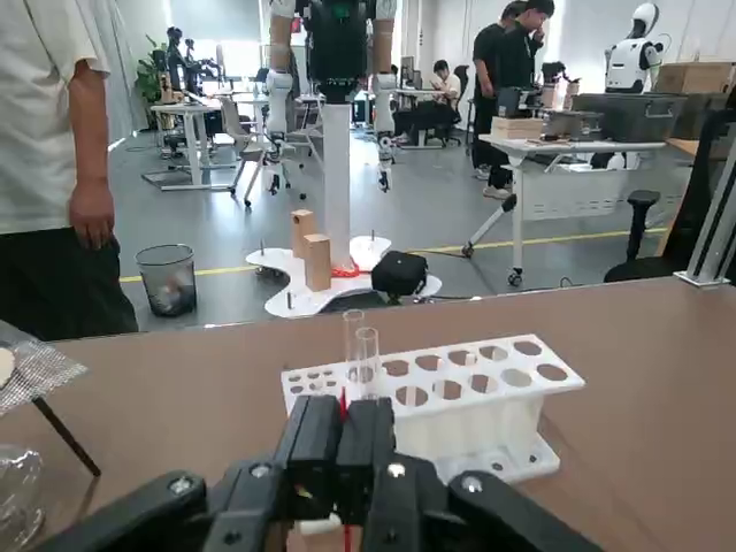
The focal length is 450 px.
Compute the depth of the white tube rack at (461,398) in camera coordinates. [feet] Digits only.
1.0
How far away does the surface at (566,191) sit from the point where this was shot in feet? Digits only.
7.9
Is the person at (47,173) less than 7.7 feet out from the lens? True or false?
True.
